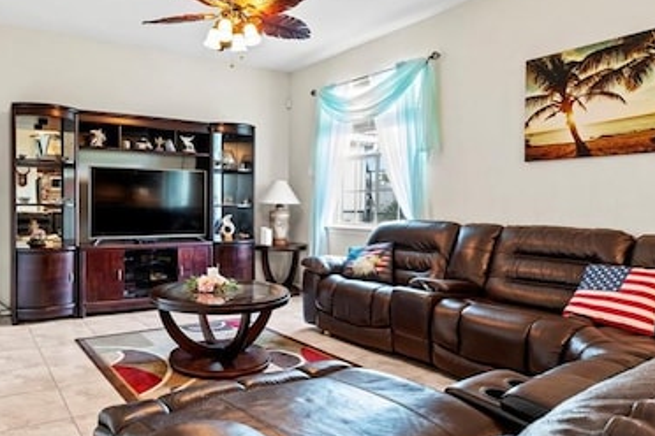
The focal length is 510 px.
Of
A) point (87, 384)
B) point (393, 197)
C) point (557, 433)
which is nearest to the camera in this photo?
point (557, 433)

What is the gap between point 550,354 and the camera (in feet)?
9.30

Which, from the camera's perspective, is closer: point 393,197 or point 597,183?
point 597,183

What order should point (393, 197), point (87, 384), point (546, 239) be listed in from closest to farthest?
1. point (87, 384)
2. point (546, 239)
3. point (393, 197)

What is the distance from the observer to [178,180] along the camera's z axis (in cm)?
525

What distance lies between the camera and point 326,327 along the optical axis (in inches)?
166

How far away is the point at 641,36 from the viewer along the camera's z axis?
3457 mm

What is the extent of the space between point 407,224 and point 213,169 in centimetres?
223

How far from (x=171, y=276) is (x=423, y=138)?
2.77 meters

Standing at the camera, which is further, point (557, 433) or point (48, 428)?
point (48, 428)

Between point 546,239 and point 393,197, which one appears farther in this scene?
point 393,197

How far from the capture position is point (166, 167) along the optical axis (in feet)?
17.7

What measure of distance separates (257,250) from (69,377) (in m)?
3.17

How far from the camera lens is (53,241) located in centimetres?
437

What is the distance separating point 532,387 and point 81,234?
437 cm

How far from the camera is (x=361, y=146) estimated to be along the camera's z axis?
5582mm

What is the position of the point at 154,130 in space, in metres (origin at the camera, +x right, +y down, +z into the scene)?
(-1.87, -0.93, 5.24)

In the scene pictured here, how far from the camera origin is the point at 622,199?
360 cm

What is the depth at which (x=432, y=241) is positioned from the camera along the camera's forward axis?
4193mm

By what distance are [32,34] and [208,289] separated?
3319mm

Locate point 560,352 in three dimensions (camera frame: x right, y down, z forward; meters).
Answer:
(1.12, 0.66, 2.80)

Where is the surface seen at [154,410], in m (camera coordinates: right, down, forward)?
(-0.53, 0.58, 1.49)

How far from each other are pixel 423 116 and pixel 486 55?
696 mm
